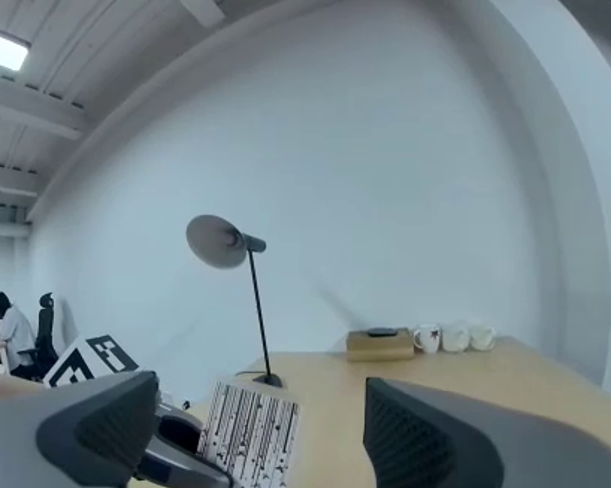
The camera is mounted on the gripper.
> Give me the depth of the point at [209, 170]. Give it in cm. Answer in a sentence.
The depth of the point at [209, 170] is 111.3 cm.
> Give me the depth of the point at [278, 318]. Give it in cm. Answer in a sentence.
The depth of the point at [278, 318] is 95.0 cm.
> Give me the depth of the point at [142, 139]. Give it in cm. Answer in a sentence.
The depth of the point at [142, 139] is 131.2 cm.
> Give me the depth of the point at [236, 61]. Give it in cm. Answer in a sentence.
The depth of the point at [236, 61] is 113.7 cm.
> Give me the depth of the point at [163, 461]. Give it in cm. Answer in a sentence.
The depth of the point at [163, 461] is 10.5 cm.
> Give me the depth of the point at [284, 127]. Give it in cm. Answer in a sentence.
The depth of the point at [284, 127] is 101.9 cm.
